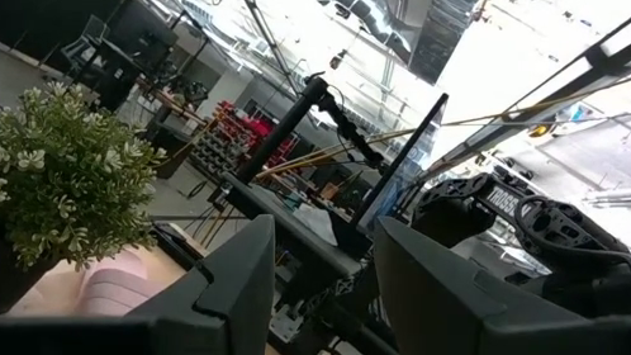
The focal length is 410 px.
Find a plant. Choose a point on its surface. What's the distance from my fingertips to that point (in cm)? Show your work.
Where the fingertips would meet: pixel (326, 233), depth ≈ 11.0 cm
Plant: pixel (44, 162), depth ≈ 33.5 cm
Forward = object depth − fingertip depth = 33.5 − 11.0 = 22.5 cm
Right of the fingertips ≈ -21.1 cm
Down from the fingertips ≈ -1.8 cm
Total distance = √(forward² + right² + down²) = √(22.5² + (-21.1)² + (-1.8)²) = 30.9 cm
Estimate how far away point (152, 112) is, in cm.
433.8
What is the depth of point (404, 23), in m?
3.61
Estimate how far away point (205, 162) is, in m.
4.50
